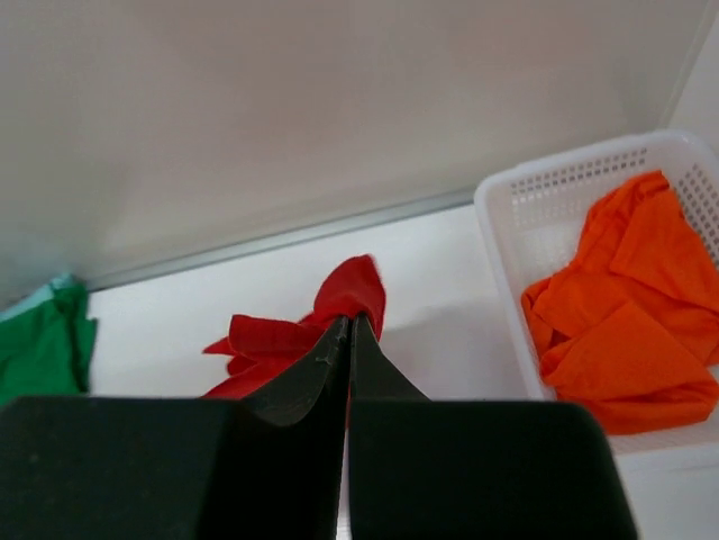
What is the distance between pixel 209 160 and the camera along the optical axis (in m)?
0.576

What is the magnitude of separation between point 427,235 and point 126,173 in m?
0.427

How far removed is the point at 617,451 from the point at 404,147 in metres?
0.424

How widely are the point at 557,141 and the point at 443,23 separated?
0.875ft

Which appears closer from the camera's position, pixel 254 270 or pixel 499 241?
pixel 499 241

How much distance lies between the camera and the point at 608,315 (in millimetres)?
497

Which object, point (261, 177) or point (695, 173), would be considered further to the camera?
point (261, 177)

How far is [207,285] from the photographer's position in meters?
0.738

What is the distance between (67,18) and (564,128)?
0.574m

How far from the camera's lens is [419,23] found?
1.432 ft

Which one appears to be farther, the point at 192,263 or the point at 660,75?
the point at 192,263

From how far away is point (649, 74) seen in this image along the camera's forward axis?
0.525 m

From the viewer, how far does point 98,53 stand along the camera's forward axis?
1.410ft

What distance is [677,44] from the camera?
1.609ft

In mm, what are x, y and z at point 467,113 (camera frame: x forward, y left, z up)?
(550, -123, 192)

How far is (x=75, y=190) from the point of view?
1.979 feet

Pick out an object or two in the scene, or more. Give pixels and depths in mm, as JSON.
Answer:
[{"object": "white basket", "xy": [506, 224], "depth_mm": 591}, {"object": "metal strip", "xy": [280, 236], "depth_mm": 742}, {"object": "orange t-shirt", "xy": [624, 314], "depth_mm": 485}]

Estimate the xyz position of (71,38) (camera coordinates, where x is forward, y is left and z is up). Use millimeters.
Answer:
(414, 283, 216)
